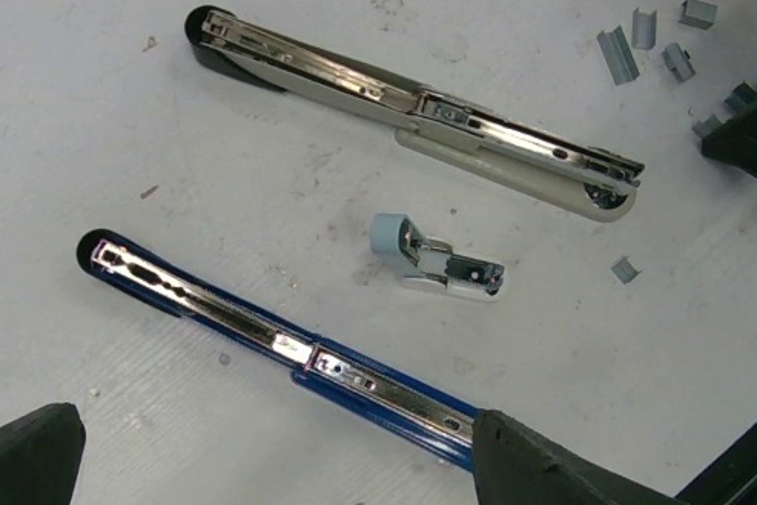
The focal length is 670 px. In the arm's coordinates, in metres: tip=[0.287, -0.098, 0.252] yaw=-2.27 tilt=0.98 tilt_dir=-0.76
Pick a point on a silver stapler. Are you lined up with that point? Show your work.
Silver stapler: pixel (556, 169)
Where the gripper would land if it went straight down: (259, 411)
Offset right in the picture ≈ 0.176 m
Offset up in the picture ≈ 0.144 m
Picture right, in the arm's axes = (cos(yaw), sin(yaw)) = (cos(-2.27), sin(-2.27)) = (-0.644, -0.765)
Picture up, in the arm's axes = (-sin(yaw), cos(yaw)) = (0.765, -0.644)
Move = offset right · picture right + offset up · picture up = 0.176 · (-0.644, -0.765) + 0.144 · (0.765, -0.644) = (-0.003, -0.227) m
Goal = tip + move = (0.287, -0.098) + (-0.003, -0.227) = (0.284, -0.325) m
Length of the move = √((-0.003)² + (-0.227)²) = 0.227 m
Lined up (within 0.02 m)? 0.227 ≥ 0.02, so no
